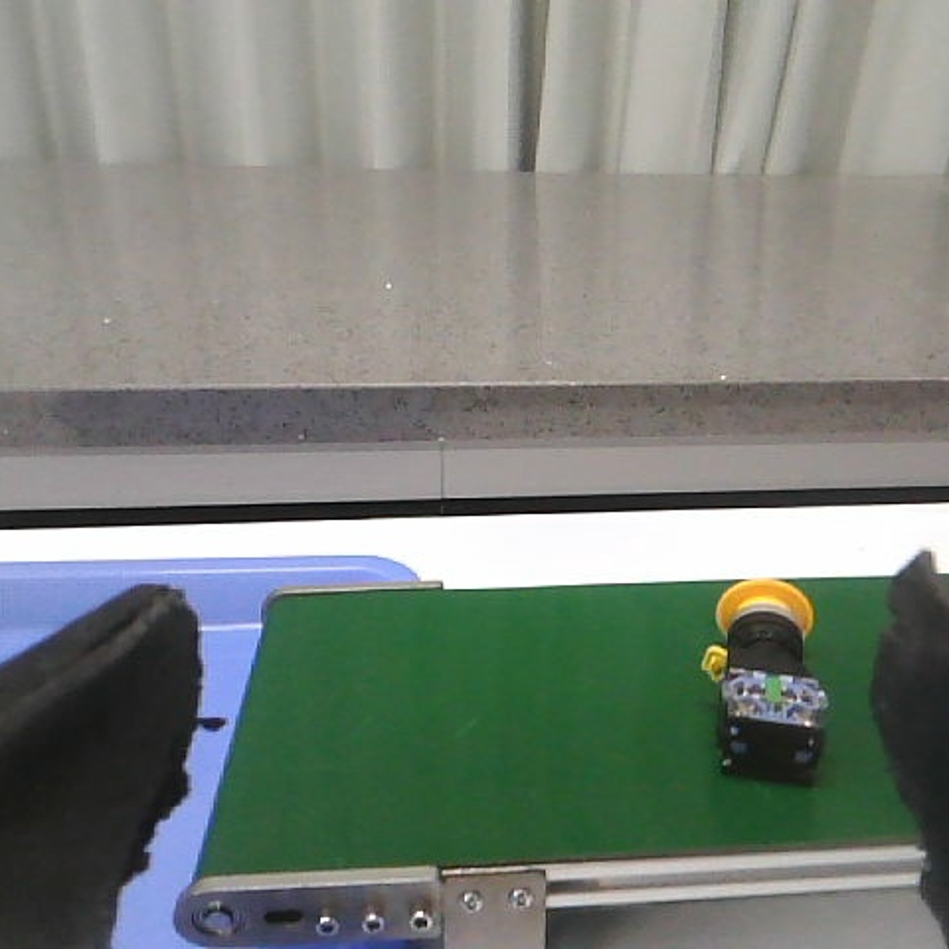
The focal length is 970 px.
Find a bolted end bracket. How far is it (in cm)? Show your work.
Position in the image: (493, 908)
Opposite edges: (441, 908), (544, 908)
Apparent size = 544 - 441 = 103 px
Actual size ≈ 3.3 cm
Distance = focal length · actual size / apparent size = 970 · 3.3 / 103 = 31.1 cm
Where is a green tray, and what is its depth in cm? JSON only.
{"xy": [430, 732], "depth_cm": 36.7}
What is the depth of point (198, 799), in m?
0.421
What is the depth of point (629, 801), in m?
0.339
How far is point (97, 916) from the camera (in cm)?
8.2
